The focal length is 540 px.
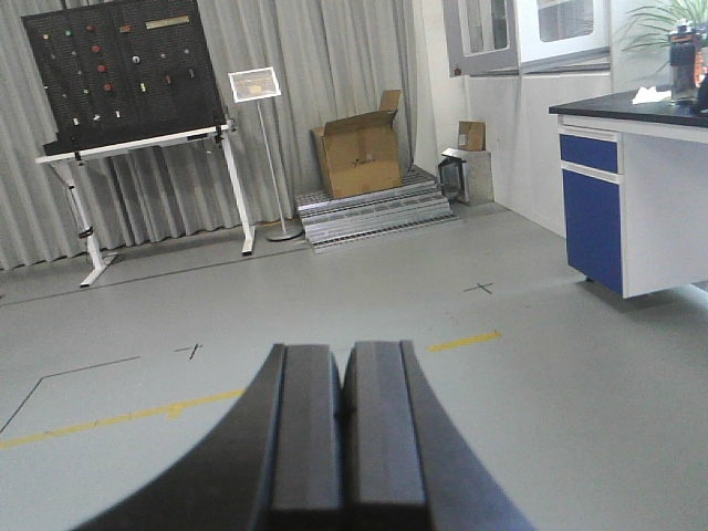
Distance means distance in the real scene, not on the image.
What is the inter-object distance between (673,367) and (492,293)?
80.8 cm

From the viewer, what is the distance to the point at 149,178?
4011 mm

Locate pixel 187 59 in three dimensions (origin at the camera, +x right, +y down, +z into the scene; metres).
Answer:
(-0.908, -1.074, 3.243)

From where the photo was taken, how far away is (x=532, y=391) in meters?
1.71

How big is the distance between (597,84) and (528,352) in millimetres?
1213

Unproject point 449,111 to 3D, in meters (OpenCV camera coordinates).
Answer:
(0.810, -0.975, 4.107)

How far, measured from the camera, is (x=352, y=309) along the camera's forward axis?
8.165 feet

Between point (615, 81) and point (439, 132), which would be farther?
point (439, 132)

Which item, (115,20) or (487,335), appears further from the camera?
(115,20)

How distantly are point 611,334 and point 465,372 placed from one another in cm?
54.9

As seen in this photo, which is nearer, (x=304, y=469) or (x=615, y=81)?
(x=304, y=469)

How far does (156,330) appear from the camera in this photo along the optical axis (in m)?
2.62

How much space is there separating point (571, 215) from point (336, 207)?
1.72 metres

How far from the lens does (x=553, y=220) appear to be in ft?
9.88

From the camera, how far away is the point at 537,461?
1425 mm

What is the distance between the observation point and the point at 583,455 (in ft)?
4.66

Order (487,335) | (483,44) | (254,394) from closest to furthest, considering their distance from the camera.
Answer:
1. (254,394)
2. (487,335)
3. (483,44)

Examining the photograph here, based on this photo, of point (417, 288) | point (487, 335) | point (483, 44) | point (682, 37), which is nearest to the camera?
point (682, 37)

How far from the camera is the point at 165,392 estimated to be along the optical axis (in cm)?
205.4

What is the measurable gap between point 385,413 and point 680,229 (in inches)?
86.12

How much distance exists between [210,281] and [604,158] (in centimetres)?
213.8

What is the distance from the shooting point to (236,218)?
13.696 feet

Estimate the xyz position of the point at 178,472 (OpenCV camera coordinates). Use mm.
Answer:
(-23, 33, 78)
